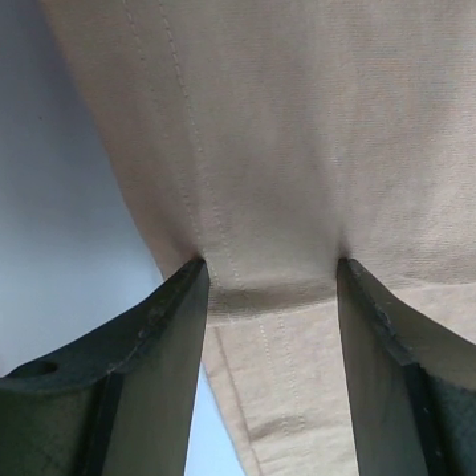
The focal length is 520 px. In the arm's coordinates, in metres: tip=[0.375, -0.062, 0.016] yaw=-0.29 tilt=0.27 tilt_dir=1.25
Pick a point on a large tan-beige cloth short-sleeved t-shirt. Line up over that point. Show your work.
Large tan-beige cloth short-sleeved t-shirt: at (416, 88)
Spot straight below the gripper: (269, 261)
Gap right in the picture ≈ 0.035 m
Gap up in the picture ≈ 0.054 m
Picture right, in the arm's axes = (cos(yaw), sin(yaw)) = (cos(-0.29), sin(-0.29)) = (0.958, -0.286)
Picture up, in the arm's axes = (-sin(yaw), cos(yaw)) = (0.286, 0.958)
Move = gap right × picture right + gap up × picture up = 0.035 × (0.958, -0.286) + 0.054 × (0.286, 0.958) = (0.049, 0.042) m
New position = tip + move = (0.375, -0.062) + (0.049, 0.042) = (0.424, -0.020) m
Length of the move = √(0.049² + 0.042²) = 0.065 m
Lined up before moving (within 0.02 m)? 0.065 ≥ 0.02, so no
